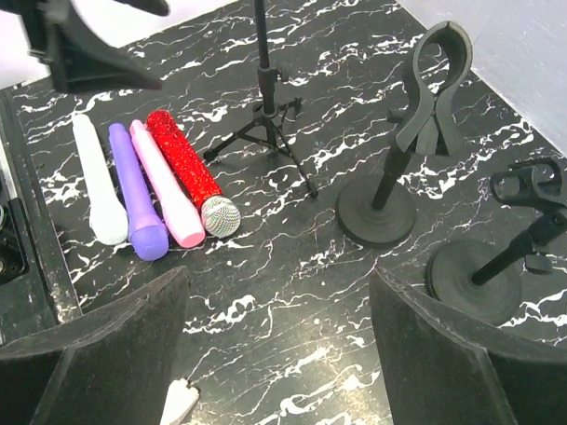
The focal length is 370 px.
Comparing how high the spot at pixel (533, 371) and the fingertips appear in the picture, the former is lower.
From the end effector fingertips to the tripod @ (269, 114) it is 36.6 cm.
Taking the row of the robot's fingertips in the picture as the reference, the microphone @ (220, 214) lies above it.
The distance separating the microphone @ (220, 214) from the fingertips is 32.6 cm.
